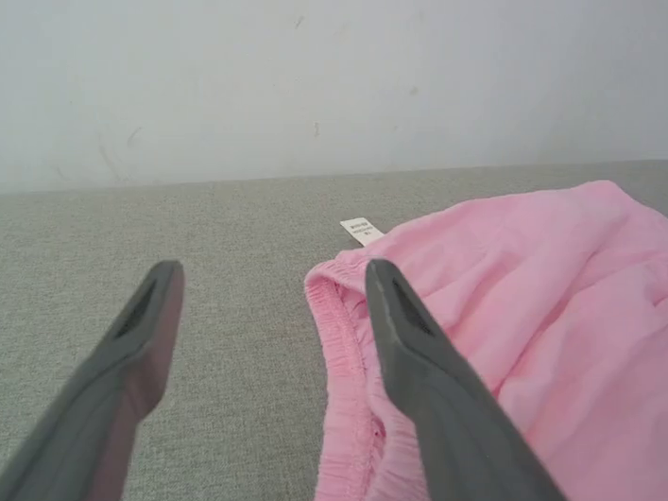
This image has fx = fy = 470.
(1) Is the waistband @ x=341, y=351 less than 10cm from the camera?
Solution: No.
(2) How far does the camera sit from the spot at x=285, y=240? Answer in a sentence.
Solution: Measured from the camera, the spot at x=285, y=240 is 33.9cm away.
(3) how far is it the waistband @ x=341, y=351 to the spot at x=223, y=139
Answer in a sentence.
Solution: The segment joining the waistband @ x=341, y=351 and the spot at x=223, y=139 has a length of 38.3cm.
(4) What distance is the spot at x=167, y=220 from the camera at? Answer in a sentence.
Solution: In camera coordinates, the spot at x=167, y=220 has a depth of 35.8cm.
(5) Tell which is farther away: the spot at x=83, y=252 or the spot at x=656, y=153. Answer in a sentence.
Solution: Between the spot at x=83, y=252 and the spot at x=656, y=153, the object deeper in the scene is the spot at x=656, y=153.
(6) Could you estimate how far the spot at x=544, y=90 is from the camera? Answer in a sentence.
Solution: The spot at x=544, y=90 is at a depth of 62.8cm.
